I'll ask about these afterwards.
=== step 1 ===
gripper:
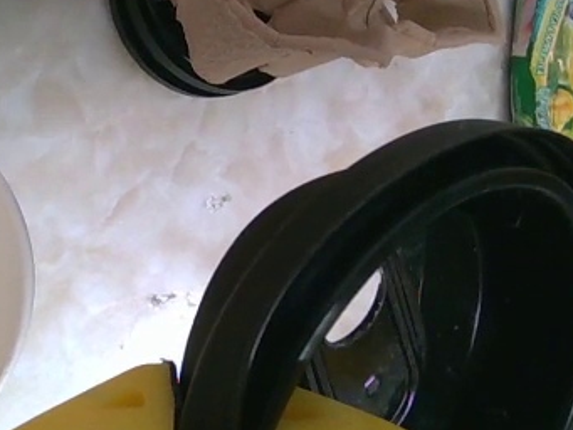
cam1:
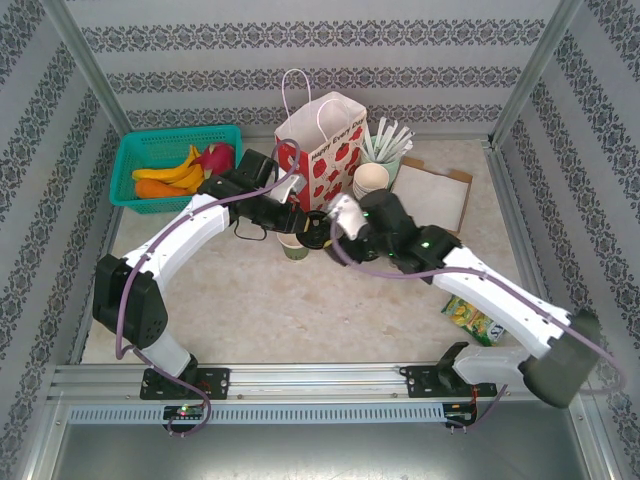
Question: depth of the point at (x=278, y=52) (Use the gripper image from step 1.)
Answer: Roughly 230 mm.

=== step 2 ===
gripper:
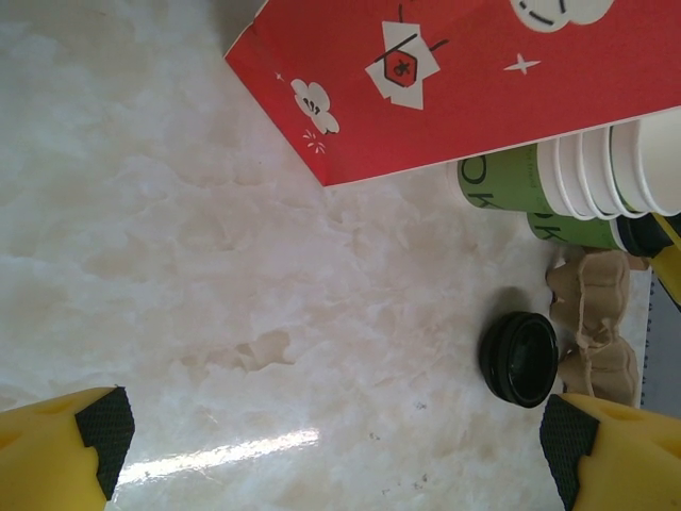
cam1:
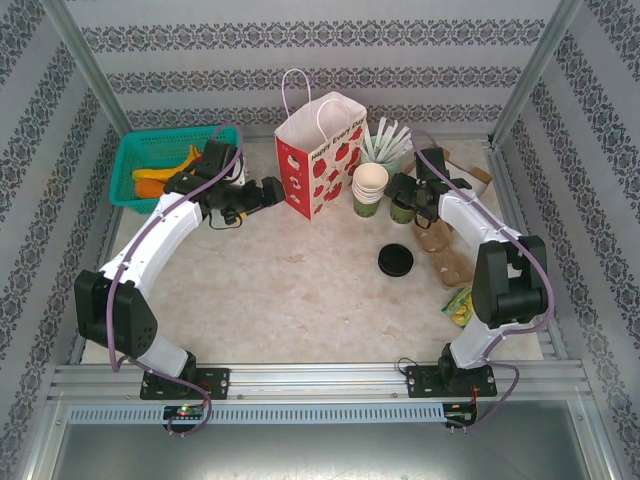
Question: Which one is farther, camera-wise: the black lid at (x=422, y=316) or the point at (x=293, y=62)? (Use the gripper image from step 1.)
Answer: It's the point at (x=293, y=62).

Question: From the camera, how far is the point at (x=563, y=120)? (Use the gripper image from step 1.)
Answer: About 468 mm from the camera.

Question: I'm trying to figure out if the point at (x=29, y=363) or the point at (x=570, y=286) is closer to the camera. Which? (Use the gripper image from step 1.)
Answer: Should be the point at (x=570, y=286).

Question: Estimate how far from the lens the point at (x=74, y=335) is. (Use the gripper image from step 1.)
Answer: 272 mm.

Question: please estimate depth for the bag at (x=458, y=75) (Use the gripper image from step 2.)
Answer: Around 162 mm.

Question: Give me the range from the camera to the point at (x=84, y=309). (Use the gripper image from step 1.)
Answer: It's roughly 274 mm from the lens.

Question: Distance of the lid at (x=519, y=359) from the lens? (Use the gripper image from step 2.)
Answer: 418 mm, roughly.

